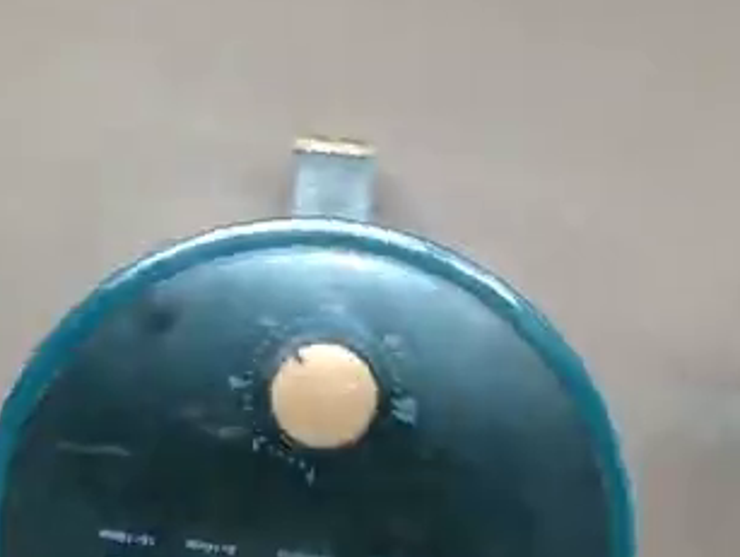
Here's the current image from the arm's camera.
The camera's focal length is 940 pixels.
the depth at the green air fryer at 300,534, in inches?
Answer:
11.3
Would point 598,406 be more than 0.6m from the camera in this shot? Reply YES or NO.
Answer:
NO
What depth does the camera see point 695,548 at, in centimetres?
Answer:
55.3
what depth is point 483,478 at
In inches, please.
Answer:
11.4
